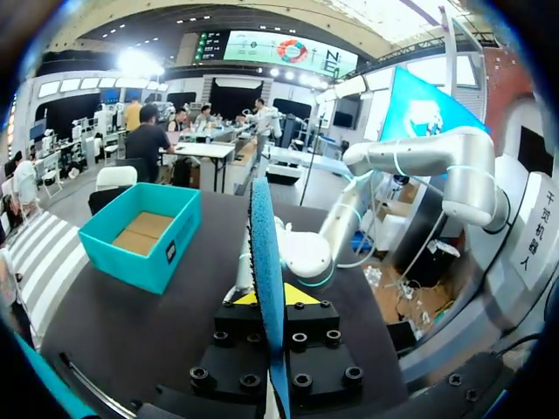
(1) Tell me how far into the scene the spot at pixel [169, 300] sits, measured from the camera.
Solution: 38 centimetres
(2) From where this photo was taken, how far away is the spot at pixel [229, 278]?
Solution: 50 centimetres
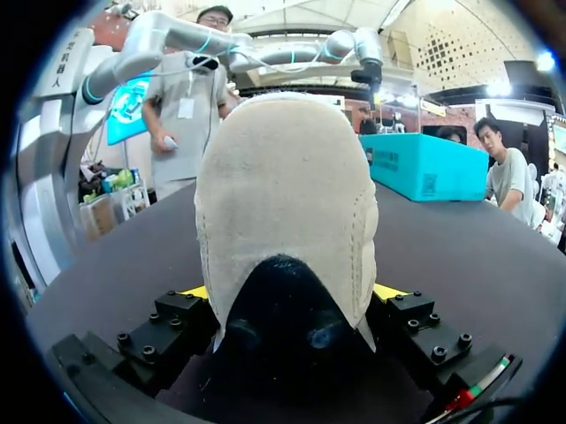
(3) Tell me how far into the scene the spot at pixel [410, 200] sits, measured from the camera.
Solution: 34 centimetres
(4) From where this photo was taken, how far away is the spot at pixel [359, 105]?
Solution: 516 centimetres
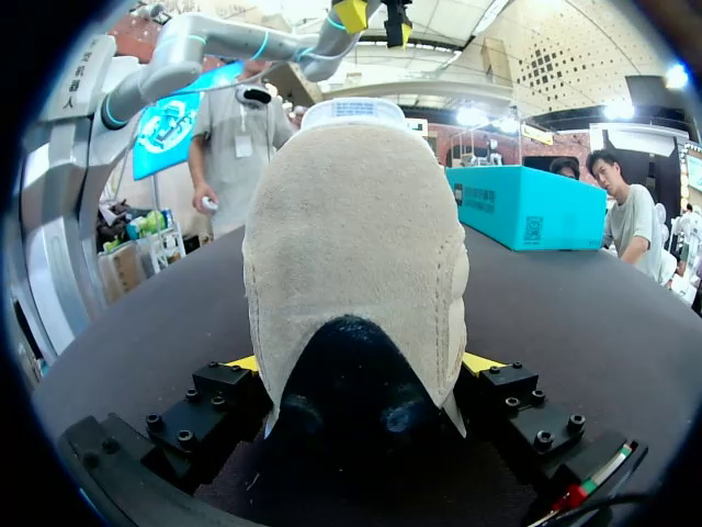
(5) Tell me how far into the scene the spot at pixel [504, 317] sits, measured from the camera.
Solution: 17 centimetres
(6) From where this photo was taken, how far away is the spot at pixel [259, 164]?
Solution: 83 centimetres
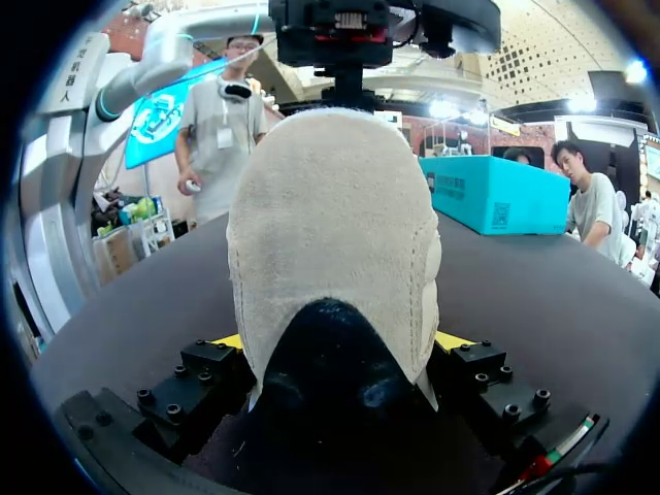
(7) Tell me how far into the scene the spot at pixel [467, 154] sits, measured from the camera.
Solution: 350 centimetres
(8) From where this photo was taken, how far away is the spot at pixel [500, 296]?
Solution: 16 centimetres
